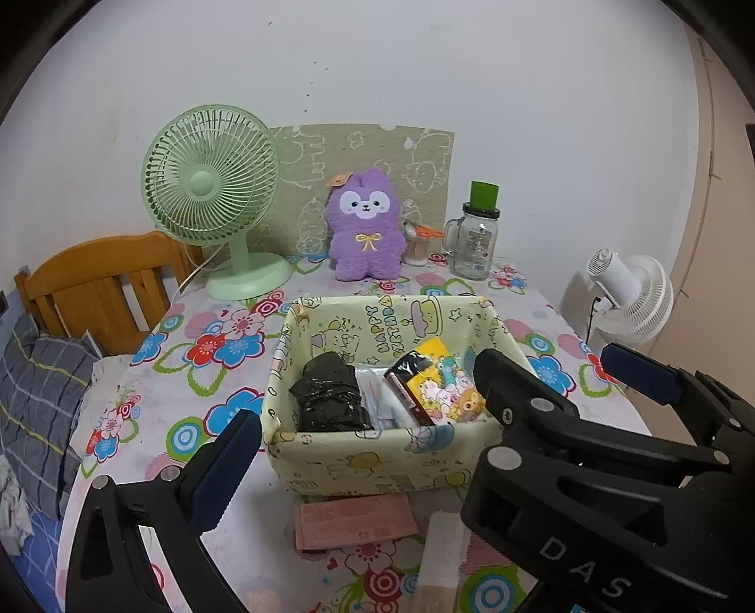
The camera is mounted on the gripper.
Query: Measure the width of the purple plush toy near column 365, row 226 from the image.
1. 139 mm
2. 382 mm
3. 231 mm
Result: 1
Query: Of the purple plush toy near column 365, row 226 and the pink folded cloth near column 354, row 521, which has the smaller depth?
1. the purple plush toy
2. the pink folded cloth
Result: 2
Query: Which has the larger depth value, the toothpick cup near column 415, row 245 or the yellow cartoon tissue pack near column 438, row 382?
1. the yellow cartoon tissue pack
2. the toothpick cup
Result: 2
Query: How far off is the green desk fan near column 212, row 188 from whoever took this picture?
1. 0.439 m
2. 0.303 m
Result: 2
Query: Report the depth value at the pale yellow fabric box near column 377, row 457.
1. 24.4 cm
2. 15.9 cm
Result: 2
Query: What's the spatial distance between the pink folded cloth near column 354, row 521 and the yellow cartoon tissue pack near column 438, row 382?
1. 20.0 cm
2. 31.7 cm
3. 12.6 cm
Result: 3
